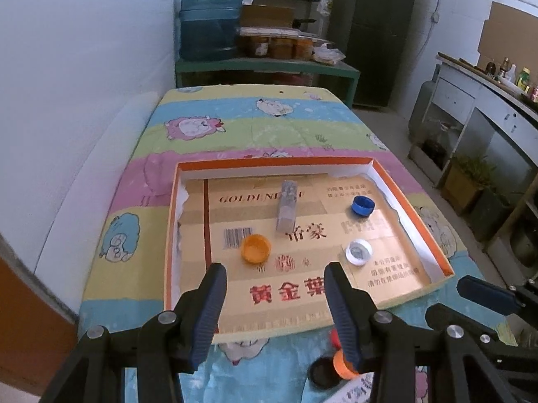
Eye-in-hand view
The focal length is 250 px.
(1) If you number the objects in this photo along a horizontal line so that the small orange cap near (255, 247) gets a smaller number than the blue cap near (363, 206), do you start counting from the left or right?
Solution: Left.
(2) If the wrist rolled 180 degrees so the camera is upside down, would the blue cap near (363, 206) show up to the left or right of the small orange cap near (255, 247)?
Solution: Left.
